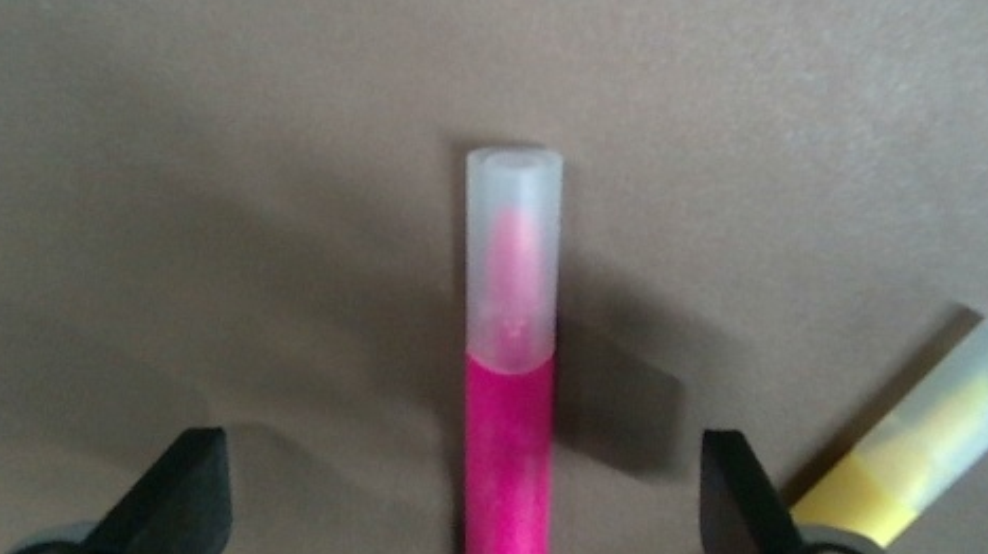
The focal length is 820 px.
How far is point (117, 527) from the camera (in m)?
0.117
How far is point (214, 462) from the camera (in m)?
0.145
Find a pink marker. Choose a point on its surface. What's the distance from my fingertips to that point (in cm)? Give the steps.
Where the fingertips would meet: pixel (466, 483), depth ≈ 16.4 cm
Pink marker: pixel (515, 185), depth ≈ 13.3 cm
Forward = object depth - fingertip depth = 13.3 - 16.4 = -3.1 cm
Right of the fingertips ≈ 1.0 cm
Down from the fingertips ≈ -6.0 cm
Straight-line distance = √(forward² + right² + down²) = √((-3.1)² + 1.0² + (-6.0)²) = 6.8 cm
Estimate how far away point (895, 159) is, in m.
0.139
